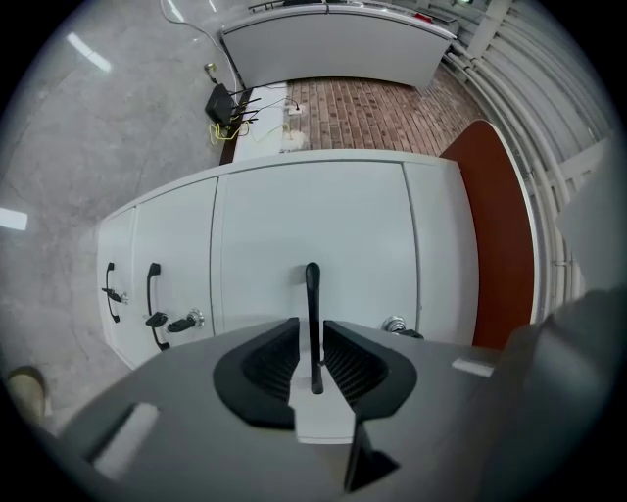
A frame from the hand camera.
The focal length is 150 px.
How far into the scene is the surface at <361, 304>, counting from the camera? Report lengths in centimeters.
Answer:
12.2 centimeters
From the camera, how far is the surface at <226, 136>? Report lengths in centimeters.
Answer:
71.3 centimeters
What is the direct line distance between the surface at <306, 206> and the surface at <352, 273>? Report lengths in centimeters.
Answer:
6.9 centimeters
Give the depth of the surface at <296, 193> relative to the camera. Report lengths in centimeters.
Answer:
12.7 centimeters
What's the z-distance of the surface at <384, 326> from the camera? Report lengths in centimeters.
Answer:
11.8 centimeters
